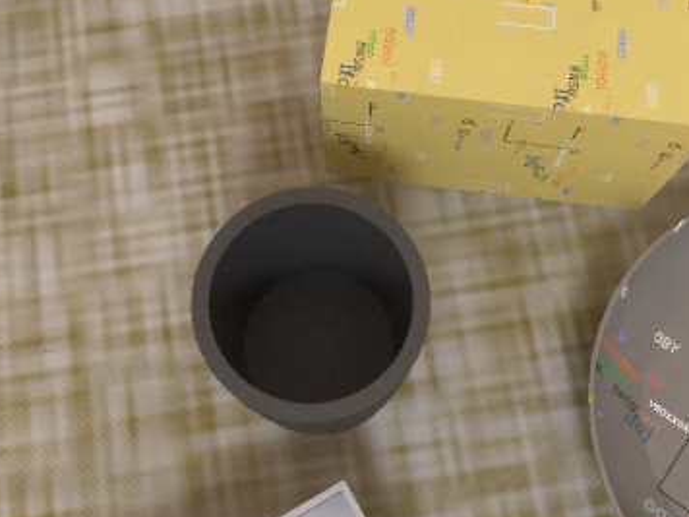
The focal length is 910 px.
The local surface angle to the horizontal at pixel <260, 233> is 89 deg.
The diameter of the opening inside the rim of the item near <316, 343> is 0.051 m.
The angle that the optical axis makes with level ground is 75 deg.
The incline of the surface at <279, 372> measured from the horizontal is 0 deg.
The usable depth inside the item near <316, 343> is 0.062 m.
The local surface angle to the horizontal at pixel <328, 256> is 88 deg.
